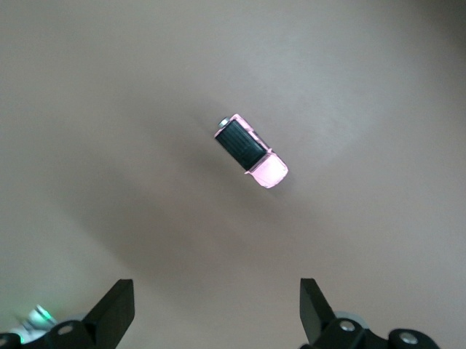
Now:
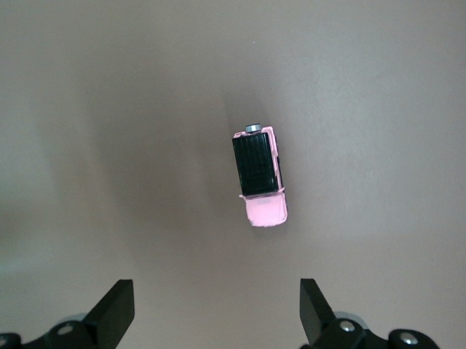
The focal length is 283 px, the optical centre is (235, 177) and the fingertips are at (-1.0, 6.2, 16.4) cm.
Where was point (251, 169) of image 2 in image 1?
[240, 149]
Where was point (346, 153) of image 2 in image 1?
[297, 98]
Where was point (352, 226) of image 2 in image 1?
[336, 144]
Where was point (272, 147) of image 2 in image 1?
[245, 126]
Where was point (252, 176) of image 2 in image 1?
[244, 153]
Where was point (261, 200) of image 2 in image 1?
[261, 166]
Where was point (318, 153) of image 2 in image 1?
[279, 111]
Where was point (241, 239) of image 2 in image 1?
[266, 204]
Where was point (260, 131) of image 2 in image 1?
[230, 121]
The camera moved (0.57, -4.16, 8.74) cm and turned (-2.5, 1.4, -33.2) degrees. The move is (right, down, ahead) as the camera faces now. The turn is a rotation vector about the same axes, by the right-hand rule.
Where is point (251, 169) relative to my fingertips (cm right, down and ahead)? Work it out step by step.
Match in image 1: (240, 149)
Lens distortion: small
With the camera's turn undone = (240, 149) rotated by (2.5, -1.4, 33.2) degrees = (252, 143)
Shift in y = 143 - 169 = -26 px
Pixels from centre = 143 - 177 = -34 px
Depth = (focal length × move down - pixels from centre × move ahead) / shift = (283 × (-4.16) - (-34) × 8.74) / (-26) = (-1177.28 - (-297.16)) / (-26) = -880.12 / (-26) = 33.9 cm
Right of the camera = (x - centre x) × depth / focal length = (251 - 235) × 33.9 / 283 = 1.9 cm
Down from the camera = (y - centre y) × depth / focal length = (169 - 177) × 33.9 / 283 = -1.0 cm
From the fingertips = (right, down, depth) - fingertips = (1.9, -1.0, 33.9) - (-1.0, 6.2, 16.4) = (2.9, -7.2, 17.5) cm
Between the fingers? no
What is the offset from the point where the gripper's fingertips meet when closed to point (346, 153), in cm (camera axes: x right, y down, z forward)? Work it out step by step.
Match in image 1: (297, 98)
Lens distortion: small
With the camera's turn undone = (297, 98) rotated by (2.5, -1.4, 33.2) degrees = (327, 131)
Shift in y = 131 - 153 = -22 px
Pixels from centre = 131 - 177 = -46 px
Depth = (focal length × move down - pixels from centre × move ahead) / shift = (283 × (-4.16) - (-46) × 8.74) / (-22) = (-1177.28 - (-402.04)) / (-22) = -775.24 / (-22) = 35.2 cm
Right of the camera ≈ 13.9 cm
Down from the camera ≈ -3.1 cm
From the fingertips = (right, down, depth) - fingertips = (13.9, -3.1, 35.2) - (-1.0, 6.2, 16.4) = (14.9, -9.3, 18.8) cm
Between the fingers? no
